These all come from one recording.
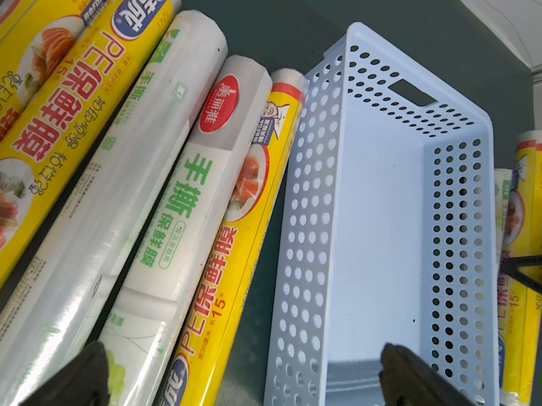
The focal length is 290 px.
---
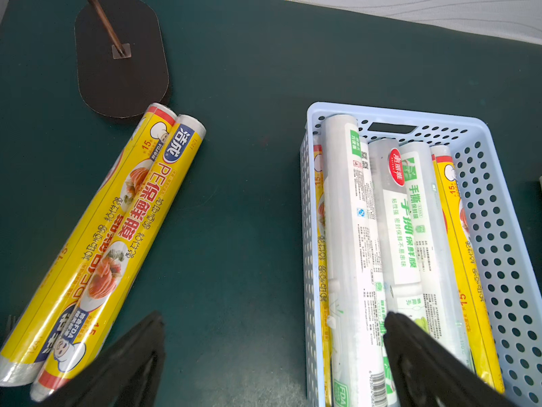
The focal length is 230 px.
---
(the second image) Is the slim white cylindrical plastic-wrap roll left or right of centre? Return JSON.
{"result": "right"}

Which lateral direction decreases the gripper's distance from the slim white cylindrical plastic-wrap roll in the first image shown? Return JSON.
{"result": "left"}

